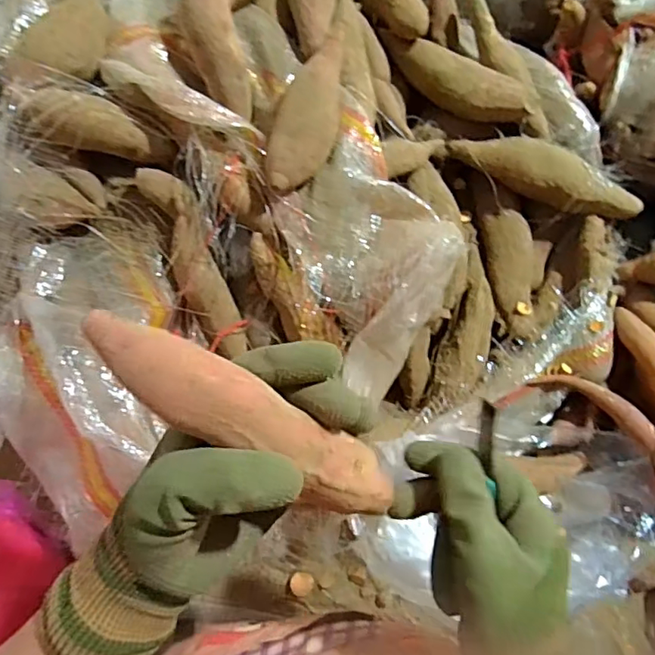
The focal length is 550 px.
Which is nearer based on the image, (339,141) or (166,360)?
(166,360)

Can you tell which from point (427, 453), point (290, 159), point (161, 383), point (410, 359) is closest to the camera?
point (161, 383)

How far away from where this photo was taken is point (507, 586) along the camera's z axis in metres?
0.281

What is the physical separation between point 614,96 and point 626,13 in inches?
3.57

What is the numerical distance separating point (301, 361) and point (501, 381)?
27.9 centimetres

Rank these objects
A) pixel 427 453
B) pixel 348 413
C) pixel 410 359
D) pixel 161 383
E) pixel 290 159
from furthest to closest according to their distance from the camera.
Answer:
pixel 410 359, pixel 290 159, pixel 427 453, pixel 348 413, pixel 161 383

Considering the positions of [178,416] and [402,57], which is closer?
[178,416]

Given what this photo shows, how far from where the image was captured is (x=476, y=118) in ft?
1.769

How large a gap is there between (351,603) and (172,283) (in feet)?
1.078

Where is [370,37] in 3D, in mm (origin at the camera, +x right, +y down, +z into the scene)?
(42, -284, 527)

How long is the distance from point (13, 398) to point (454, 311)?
40.0 cm

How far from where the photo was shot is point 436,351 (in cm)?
54.4

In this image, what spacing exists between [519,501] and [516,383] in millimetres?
215

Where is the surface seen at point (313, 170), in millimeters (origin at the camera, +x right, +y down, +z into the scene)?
(-12, -135, 468)

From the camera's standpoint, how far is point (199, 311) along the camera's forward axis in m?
0.486

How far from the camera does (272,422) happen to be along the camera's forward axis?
0.276 m

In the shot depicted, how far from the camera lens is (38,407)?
0.473 meters

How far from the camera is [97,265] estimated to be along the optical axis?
493 millimetres

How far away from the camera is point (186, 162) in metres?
0.463

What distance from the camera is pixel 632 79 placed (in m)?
0.520

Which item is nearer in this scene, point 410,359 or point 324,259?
point 324,259

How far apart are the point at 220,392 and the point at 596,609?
44.2cm

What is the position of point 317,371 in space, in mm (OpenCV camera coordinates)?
(-5, 24, 300)
